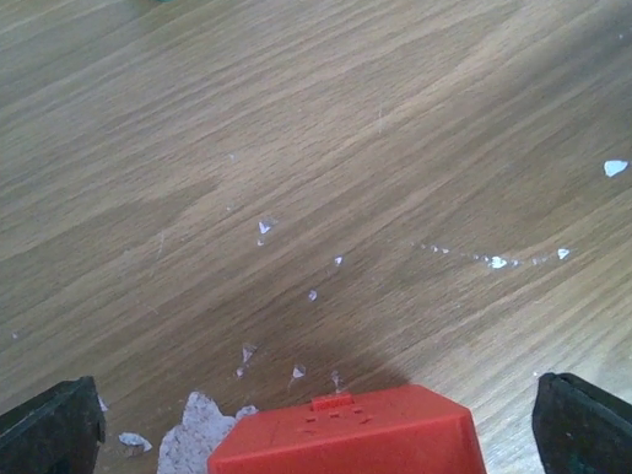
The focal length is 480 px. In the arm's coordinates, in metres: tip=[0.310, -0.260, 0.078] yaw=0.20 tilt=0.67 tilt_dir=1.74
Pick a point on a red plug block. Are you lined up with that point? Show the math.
Red plug block: at (346, 463)
Spot straight below the gripper: (313, 383)
Error right in the image ≈ 0.007 m
Error up in the image ≈ -0.013 m
Image right, in the arm's axes = (cos(yaw), sin(yaw)) = (cos(0.20), sin(0.20)) = (0.980, 0.199)
Image up, in the arm's axes = (-sin(yaw), cos(yaw)) = (-0.199, 0.980)
Move = error right · image right + error up · image up = 0.007 · (0.980, 0.199) + (-0.013) · (-0.199, 0.980) = (0.009, -0.011) m
Goal = tip + move = (0.310, -0.260) + (0.009, -0.011) = (0.319, -0.271) m
Distance to move = √(0.009² + (-0.011)²) = 0.014 m
Lined up (within 0.02 m)? 0.014 < 0.02, so yes
